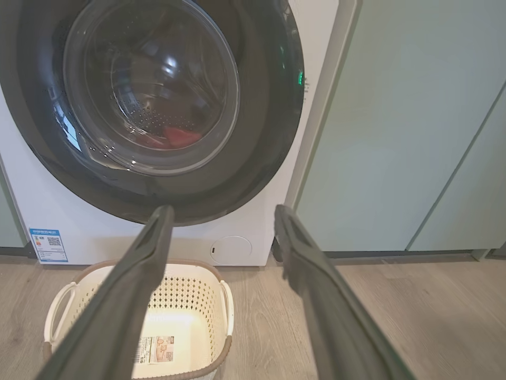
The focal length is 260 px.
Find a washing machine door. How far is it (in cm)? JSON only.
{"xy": [264, 138], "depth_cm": 48.5}
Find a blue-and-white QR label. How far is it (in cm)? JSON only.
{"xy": [49, 245], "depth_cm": 62.8}
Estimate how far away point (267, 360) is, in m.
0.544
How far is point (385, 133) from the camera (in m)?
0.567
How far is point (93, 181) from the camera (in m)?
0.514
